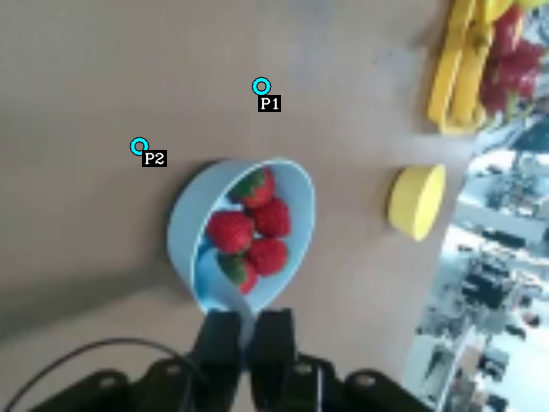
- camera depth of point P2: 21.2 cm
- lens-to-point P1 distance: 27.4 cm
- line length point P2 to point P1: 10.8 cm
